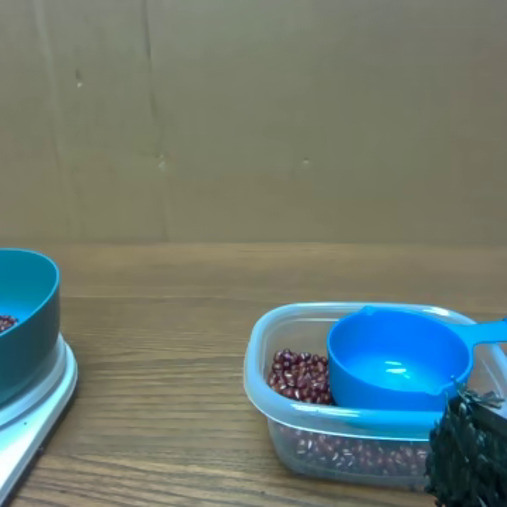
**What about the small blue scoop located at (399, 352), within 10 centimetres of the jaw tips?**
no

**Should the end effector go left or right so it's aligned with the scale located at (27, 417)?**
left

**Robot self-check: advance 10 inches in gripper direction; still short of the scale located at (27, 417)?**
no

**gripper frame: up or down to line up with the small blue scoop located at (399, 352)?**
down

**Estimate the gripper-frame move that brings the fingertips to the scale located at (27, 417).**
left: 13.8 centimetres, down: 17.2 centimetres, forward: 17.4 centimetres

